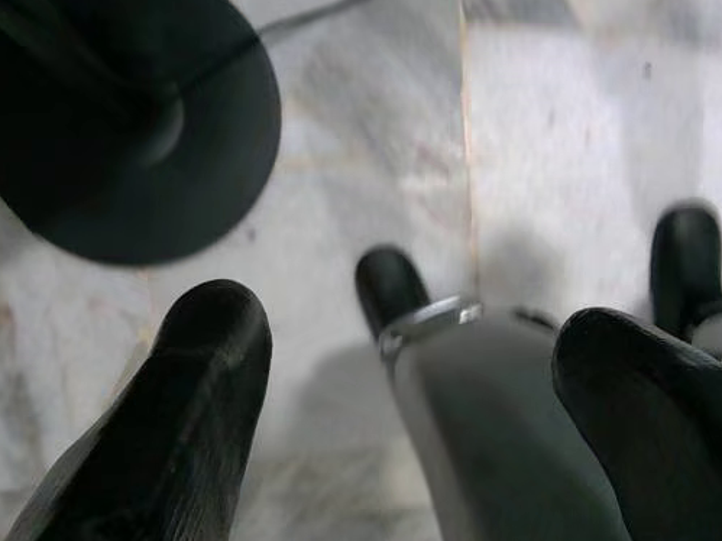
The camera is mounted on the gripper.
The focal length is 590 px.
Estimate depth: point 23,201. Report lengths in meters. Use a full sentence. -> In camera coordinates, point 23,201 has a depth of 0.582 m.
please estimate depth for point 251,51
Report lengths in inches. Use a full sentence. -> In camera coordinates, point 251,51 has a depth of 23.0 in.
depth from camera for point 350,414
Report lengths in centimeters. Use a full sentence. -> Relative to the camera, point 350,414 sits at a depth of 61.3 cm.
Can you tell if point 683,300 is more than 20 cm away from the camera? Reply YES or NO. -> YES
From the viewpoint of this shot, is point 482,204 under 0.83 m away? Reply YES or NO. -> YES
